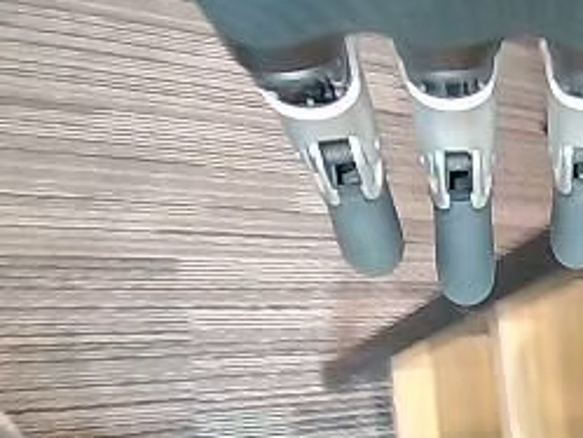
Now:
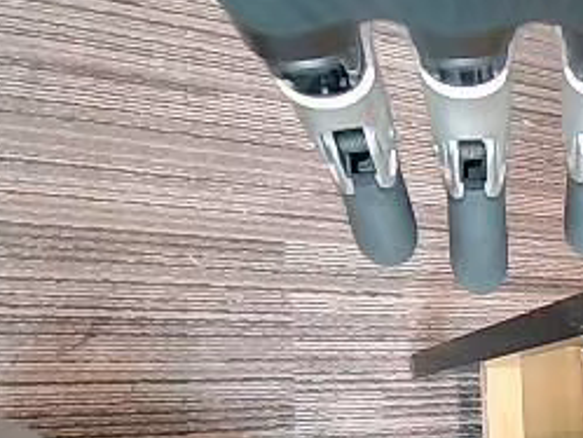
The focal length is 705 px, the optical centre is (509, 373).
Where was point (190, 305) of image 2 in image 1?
[78, 329]
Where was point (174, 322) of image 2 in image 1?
[61, 347]
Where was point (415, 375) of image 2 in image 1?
[327, 388]
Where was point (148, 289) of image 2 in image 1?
[31, 314]
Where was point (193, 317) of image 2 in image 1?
[82, 340]
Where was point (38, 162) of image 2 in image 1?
out of view
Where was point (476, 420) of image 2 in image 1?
[392, 428]
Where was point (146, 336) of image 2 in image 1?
[31, 363]
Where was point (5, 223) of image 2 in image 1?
out of view
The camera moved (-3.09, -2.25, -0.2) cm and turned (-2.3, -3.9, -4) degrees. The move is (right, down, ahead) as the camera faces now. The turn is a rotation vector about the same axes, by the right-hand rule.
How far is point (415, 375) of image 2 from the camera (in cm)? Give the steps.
In image 1: (327, 388)
Lens distortion: small
With the camera's turn undone = (327, 388) rotated by (2.3, 3.9, 4) degrees = (378, 349)
Disparity in x = 378 - 415 = -37 px
Pixels from centre = 378 - 509 = -131 px
Depth = (focal length × move right - pixels from centre × move ahead) / disparity = (705 × (-3.09) - (-131) × (-0.2)) / (-37) = (-2178.45 - 26.2) / (-37) = -2204.65 / (-37) = 59.6 cm
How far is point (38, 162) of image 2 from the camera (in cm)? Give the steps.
In image 1: out of view, so can't triangulate
Depth ≈ 49.3 cm
